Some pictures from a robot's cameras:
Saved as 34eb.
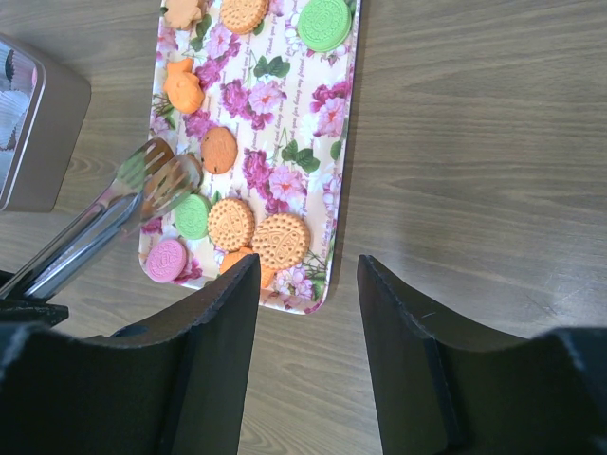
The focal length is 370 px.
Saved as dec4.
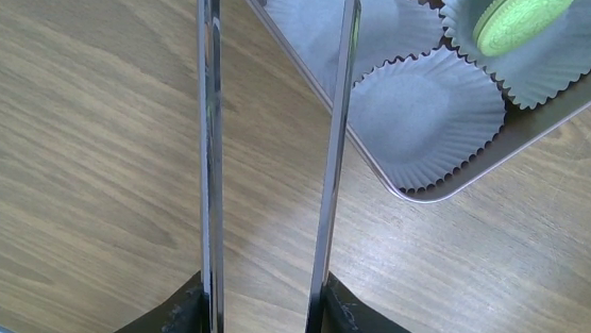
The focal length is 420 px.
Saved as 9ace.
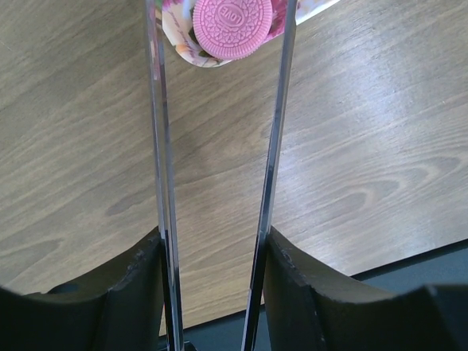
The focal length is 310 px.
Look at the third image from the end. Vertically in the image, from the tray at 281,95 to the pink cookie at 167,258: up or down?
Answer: down
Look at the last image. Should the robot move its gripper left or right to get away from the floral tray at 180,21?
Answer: right
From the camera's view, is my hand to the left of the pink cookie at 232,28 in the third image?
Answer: yes
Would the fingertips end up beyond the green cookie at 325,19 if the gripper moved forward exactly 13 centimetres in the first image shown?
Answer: no
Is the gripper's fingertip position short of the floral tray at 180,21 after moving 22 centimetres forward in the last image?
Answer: no
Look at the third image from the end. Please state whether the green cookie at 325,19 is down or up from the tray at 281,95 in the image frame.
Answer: up
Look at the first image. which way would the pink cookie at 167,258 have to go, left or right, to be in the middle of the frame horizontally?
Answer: right
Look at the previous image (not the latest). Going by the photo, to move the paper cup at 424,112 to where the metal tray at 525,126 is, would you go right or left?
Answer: right
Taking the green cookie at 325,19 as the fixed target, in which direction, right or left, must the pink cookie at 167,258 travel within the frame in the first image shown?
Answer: right
